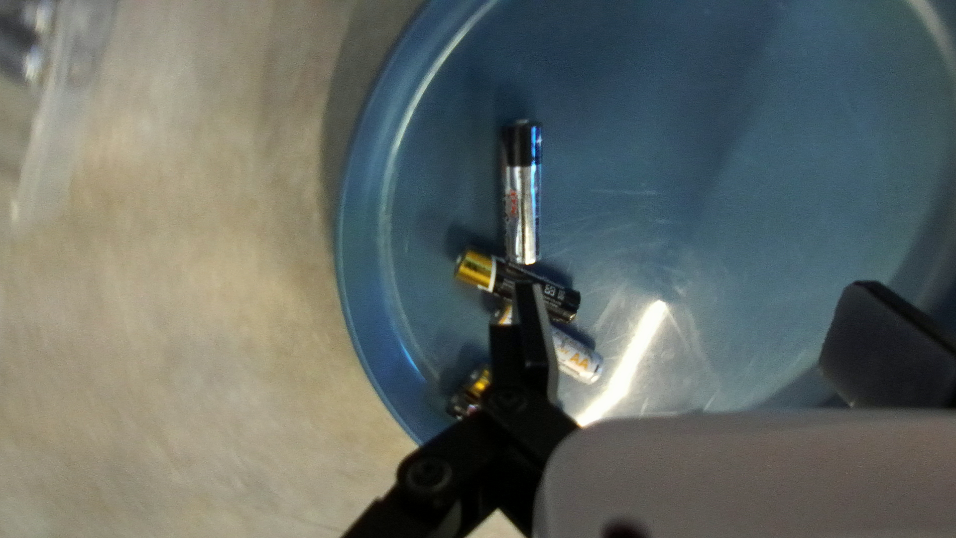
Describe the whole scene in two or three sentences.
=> A gripper with dark fingers reaches over a round blue dish holding several cylindrical batteries in silver, black, gold and white. The dish sits on a beige surface, and a bright streak of light reflects off its inside. Part of a clear, blurry object shows in the top left corner.
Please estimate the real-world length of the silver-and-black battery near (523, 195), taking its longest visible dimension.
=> ~0.051 meters
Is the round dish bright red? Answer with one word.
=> No
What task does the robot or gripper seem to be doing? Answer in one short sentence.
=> It seems to be picking up or sorting batteries.
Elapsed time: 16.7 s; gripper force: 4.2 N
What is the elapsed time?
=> 16.7 s
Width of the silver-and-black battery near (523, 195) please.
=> ~0.013 meters
